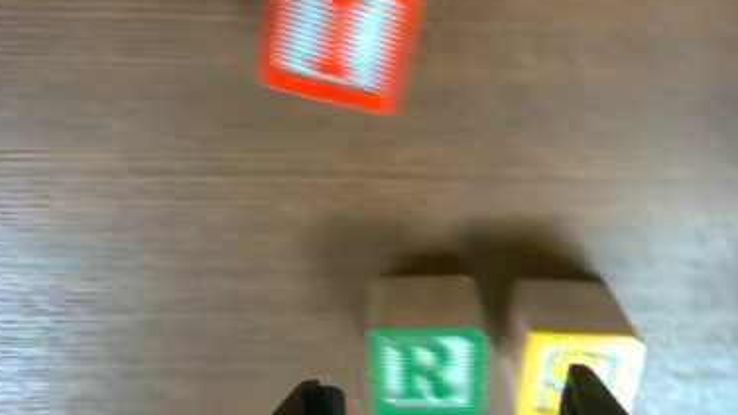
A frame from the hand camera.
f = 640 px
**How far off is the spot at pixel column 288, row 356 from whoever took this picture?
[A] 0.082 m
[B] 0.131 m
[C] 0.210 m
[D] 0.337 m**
[C] 0.210 m

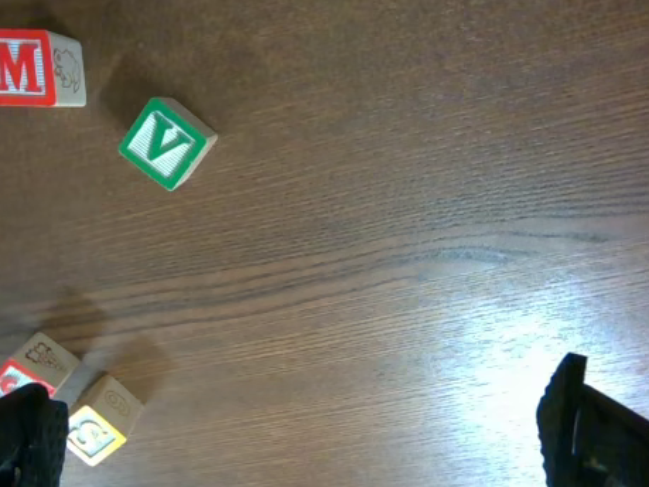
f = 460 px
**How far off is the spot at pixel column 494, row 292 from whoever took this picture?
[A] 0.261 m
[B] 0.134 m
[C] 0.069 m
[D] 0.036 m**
[A] 0.261 m

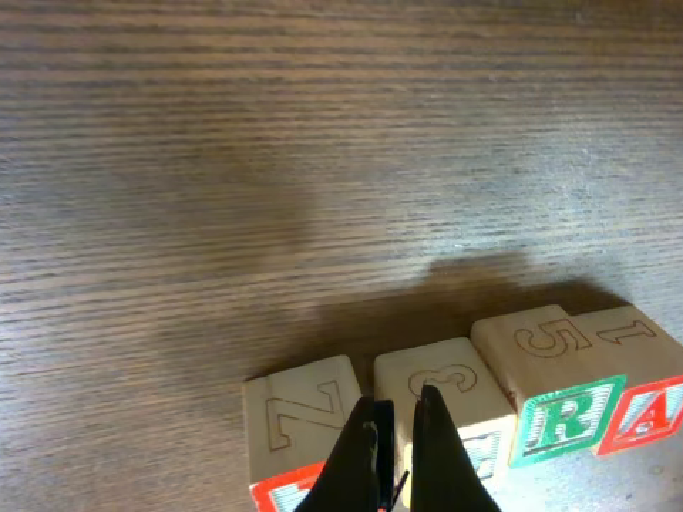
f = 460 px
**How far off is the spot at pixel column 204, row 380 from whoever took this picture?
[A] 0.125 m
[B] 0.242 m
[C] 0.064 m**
[A] 0.125 m

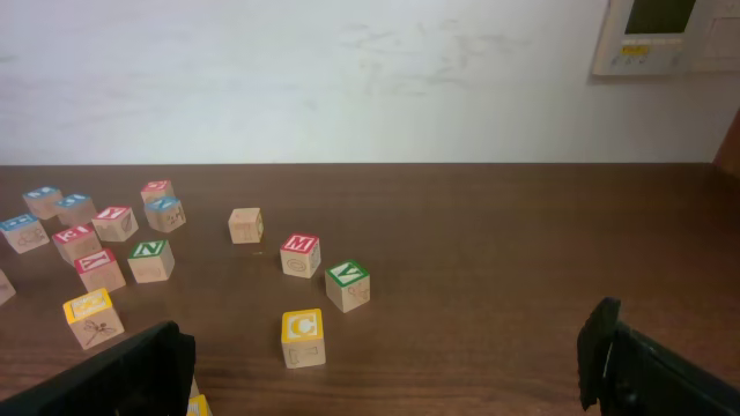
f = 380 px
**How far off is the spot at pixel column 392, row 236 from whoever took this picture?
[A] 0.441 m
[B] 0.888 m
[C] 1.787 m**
[A] 0.441 m

